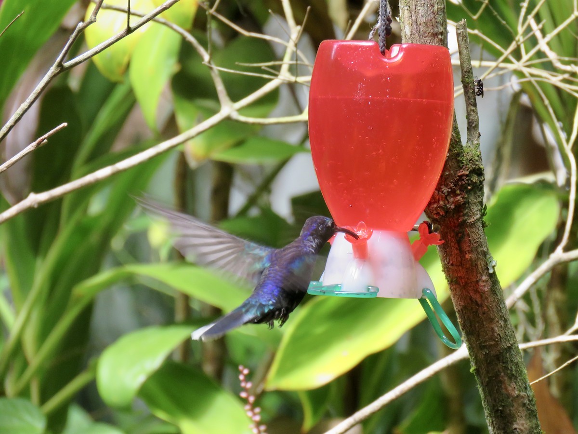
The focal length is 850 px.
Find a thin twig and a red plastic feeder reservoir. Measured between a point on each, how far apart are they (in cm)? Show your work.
Thin twig: pixel (468, 86), depth ≈ 60.5 cm
Red plastic feeder reservoir: pixel (380, 163), depth ≈ 60.3 cm
Gap across the image ≈ 8.4 cm
Depth gap = 60.5 - 60.3 = 0.2 cm
Straight-line distance = √(gap across the image² + depth gap²) = √(8.4² + 0.2²) = 8.4 cm
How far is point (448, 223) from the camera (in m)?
0.596
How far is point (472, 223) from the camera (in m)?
0.595
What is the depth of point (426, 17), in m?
0.601
